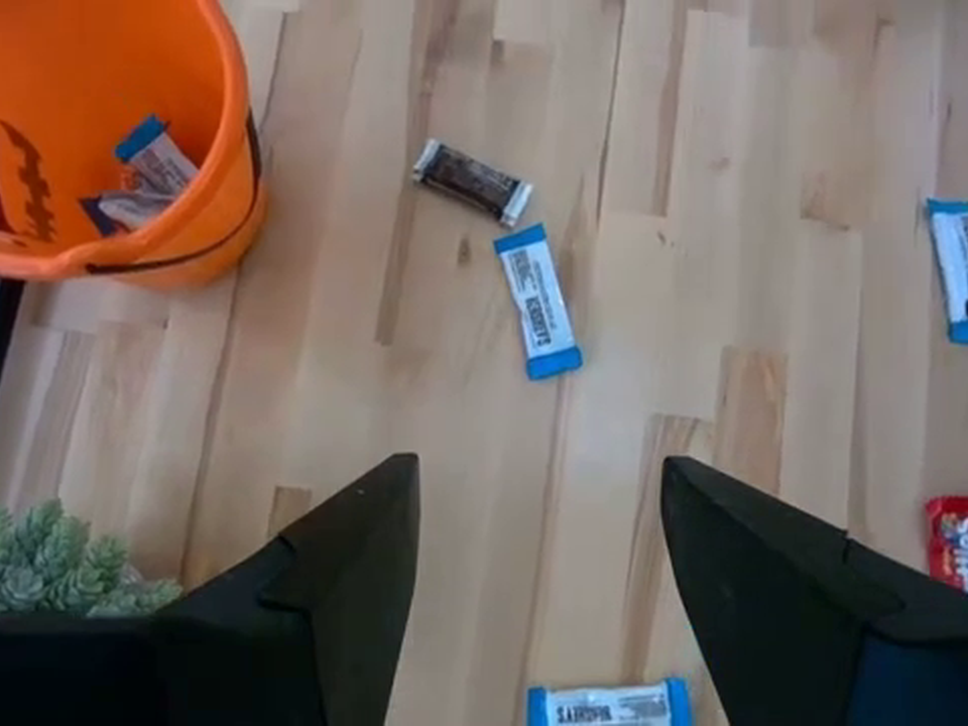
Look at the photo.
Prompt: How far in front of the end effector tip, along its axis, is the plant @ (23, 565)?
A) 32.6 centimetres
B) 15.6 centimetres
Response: B

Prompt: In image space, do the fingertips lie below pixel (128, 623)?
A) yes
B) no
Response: B

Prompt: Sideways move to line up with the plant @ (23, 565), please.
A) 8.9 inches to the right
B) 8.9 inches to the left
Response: B

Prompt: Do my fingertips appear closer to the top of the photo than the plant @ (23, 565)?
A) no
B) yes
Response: B

